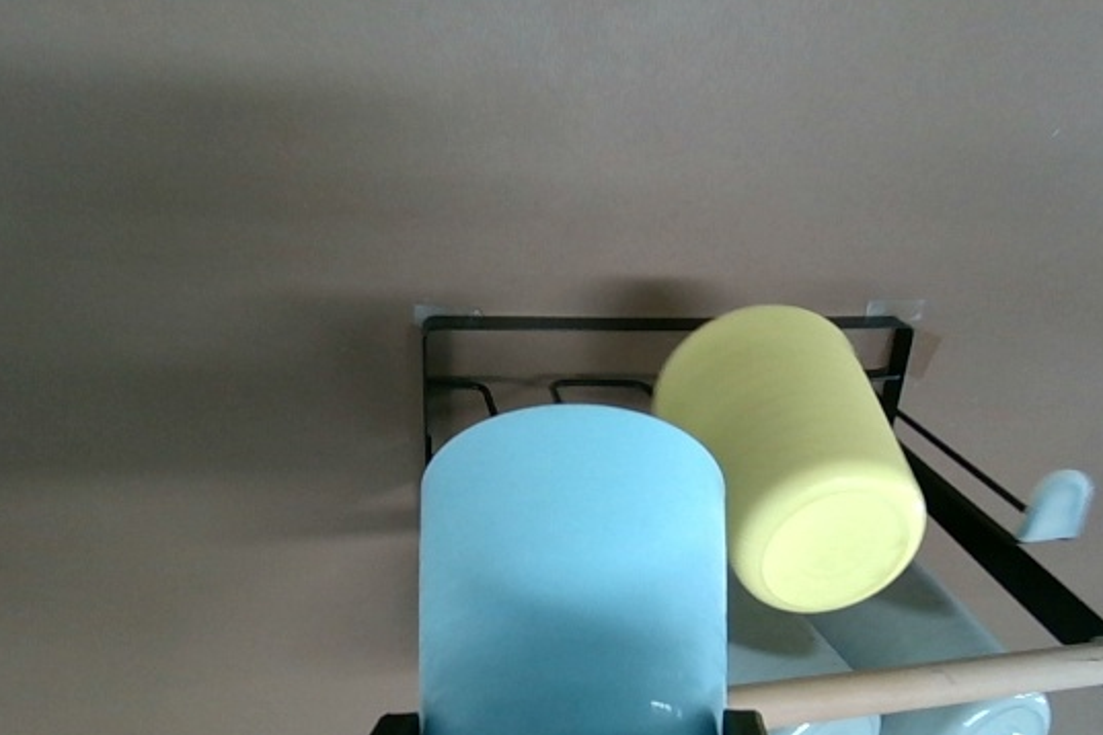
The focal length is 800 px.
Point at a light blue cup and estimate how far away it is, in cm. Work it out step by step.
Position in the image: (572, 520)
Edges: (420, 652), (724, 652)
Apparent size = 724 − 420 = 304 px
Physical size ≈ 6.0 cm
Depth = focal length × physical size / apparent size = 800 × 6.0 / 304 = 15.8 cm
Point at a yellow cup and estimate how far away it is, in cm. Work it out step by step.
Position in the image: (765, 384)
Edges: (721, 316), (864, 598)
Apparent size = √((864 − 721)² + (598 − 316)²) = 316 px
Physical size ≈ 10.8 cm
Depth = focal length × physical size / apparent size = 800 × 10.8 / 316 = 27.3 cm
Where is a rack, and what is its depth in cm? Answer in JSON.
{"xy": [1093, 653], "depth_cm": 26.6}
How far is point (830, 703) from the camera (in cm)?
23.9
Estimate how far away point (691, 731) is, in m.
0.14
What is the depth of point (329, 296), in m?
0.32
